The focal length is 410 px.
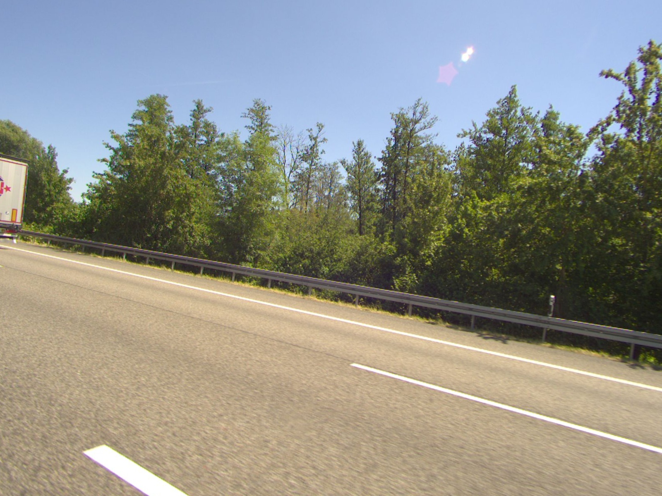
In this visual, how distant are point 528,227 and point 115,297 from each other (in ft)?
42.7

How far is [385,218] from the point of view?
156 feet

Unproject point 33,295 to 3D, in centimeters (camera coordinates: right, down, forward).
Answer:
(-605, 93, 826)

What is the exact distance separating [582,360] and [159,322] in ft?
29.9

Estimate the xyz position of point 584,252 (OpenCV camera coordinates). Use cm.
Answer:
(790, 14, 1276)

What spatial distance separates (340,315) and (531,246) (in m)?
7.89

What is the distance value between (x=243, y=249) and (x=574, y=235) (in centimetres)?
1550

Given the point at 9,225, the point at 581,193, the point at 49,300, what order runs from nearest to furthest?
the point at 49,300
the point at 581,193
the point at 9,225

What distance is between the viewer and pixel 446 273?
56.4 feet

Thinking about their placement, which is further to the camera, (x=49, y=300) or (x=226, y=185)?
(x=226, y=185)

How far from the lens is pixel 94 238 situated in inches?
1101

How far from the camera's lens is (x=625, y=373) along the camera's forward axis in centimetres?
827

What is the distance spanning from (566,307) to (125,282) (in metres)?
14.1

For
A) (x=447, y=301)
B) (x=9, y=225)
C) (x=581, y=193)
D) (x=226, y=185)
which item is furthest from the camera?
(x=226, y=185)

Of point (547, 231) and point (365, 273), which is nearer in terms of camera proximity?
point (547, 231)

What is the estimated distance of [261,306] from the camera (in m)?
11.2

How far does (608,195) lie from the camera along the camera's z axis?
513 inches

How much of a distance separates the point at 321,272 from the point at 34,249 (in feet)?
52.0

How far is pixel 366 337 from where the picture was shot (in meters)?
8.45

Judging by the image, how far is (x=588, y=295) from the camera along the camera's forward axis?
13.2 meters

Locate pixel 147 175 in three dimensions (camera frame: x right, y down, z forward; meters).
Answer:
(-10.46, -3.95, 23.31)

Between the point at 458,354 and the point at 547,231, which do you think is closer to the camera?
the point at 458,354

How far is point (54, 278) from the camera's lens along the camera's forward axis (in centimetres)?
1123
